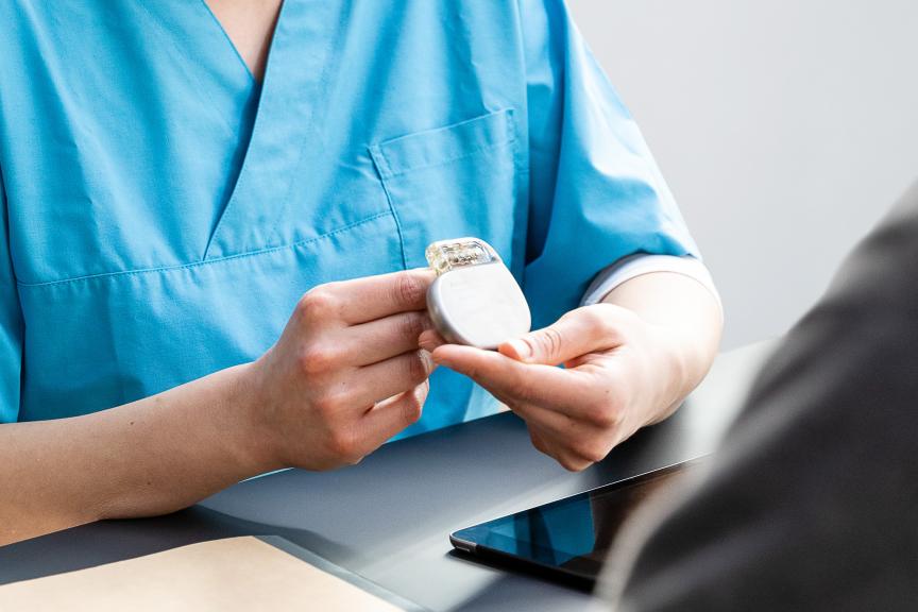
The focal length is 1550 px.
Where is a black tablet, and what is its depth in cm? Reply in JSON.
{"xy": [566, 528], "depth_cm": 81.3}
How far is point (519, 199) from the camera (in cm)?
115.4
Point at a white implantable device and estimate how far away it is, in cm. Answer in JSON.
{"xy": [474, 294], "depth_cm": 83.8}
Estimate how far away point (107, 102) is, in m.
0.991
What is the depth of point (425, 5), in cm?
111.6
